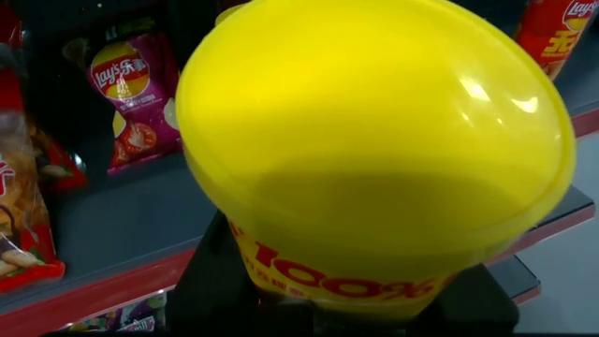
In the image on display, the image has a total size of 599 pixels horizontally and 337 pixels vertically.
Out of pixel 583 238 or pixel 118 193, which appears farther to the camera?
pixel 583 238

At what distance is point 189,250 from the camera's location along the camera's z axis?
343mm

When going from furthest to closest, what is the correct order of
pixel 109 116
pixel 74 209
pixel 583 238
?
pixel 583 238
pixel 109 116
pixel 74 209

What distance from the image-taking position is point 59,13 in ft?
1.373

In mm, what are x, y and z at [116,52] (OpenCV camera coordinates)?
(-247, -161, 407)

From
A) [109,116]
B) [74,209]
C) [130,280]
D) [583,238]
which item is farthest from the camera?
[583,238]

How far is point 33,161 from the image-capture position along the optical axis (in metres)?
0.389

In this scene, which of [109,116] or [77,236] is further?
[109,116]

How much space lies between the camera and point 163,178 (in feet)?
1.438

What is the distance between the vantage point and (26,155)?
1.249 feet

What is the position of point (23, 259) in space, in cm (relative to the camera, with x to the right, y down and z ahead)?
(-29.9, 9.3, 32.8)

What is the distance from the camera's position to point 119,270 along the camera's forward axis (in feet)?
1.105

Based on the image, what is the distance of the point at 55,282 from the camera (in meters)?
0.333

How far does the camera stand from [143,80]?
41.2cm

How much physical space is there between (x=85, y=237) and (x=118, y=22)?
293mm

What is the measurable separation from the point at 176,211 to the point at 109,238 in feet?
0.266

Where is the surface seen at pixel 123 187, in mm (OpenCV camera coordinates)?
(-252, 20, 432)

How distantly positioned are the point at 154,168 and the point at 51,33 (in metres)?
0.235

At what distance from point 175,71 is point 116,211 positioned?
0.223m

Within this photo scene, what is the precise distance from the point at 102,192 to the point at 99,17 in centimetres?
24.5

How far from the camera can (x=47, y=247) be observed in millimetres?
348

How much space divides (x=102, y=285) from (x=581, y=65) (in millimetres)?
792

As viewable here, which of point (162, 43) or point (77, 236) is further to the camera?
point (162, 43)
